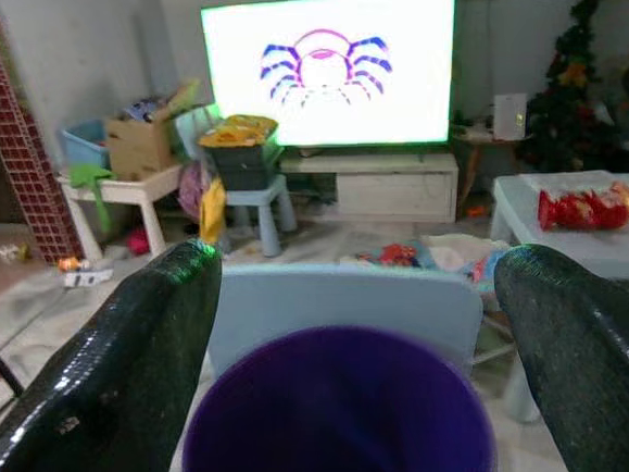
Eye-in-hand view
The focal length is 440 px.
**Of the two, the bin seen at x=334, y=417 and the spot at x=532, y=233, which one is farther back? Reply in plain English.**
The spot at x=532, y=233 lies farther out.

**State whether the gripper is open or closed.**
The gripper is open, with its two dark fingers spread wide apart.

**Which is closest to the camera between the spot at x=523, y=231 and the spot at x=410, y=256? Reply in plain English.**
That's the spot at x=523, y=231.

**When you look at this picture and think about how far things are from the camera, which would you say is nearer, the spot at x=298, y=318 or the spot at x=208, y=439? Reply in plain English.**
It's the spot at x=208, y=439.

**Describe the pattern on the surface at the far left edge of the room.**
It has a grid of small dark red squares separated by pale lines.

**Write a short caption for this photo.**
A gripper points into a cluttered living room with a bright TV screen showing a cartoon spider.

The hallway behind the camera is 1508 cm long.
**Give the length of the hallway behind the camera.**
1508 cm

